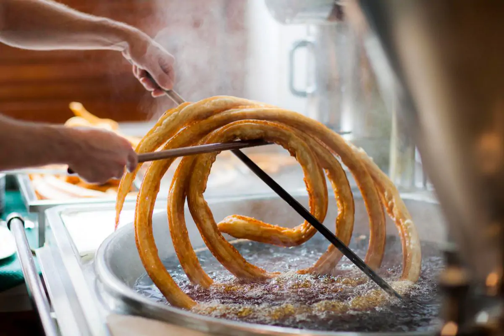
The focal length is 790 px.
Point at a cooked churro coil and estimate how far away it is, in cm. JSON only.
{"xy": [312, 164], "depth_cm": 117.2}
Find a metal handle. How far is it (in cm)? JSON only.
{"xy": [291, 67], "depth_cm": 211.2}
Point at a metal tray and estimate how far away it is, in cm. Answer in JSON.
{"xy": [50, 203], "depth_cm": 144.2}
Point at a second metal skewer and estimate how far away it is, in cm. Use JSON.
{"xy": [304, 214], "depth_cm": 113.0}
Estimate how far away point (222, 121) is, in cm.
115.7
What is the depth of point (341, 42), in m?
1.690
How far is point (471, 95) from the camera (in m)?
0.709
